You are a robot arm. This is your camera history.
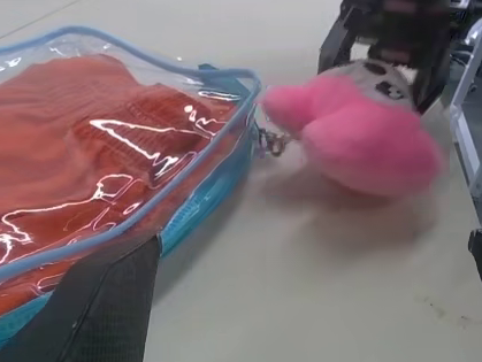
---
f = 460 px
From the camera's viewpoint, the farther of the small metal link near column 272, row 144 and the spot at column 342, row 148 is the small metal link near column 272, row 144.
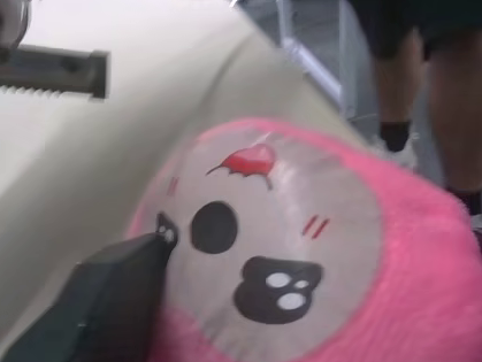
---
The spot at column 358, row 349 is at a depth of 2.6 inches.
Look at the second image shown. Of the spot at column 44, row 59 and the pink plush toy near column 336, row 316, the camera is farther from the spot at column 44, row 59.
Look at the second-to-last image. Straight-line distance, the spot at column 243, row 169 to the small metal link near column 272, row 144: 1.5 inches.
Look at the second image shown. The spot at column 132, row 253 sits 3.2 inches from the camera.
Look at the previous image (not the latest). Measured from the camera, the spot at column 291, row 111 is 9.4 inches away.
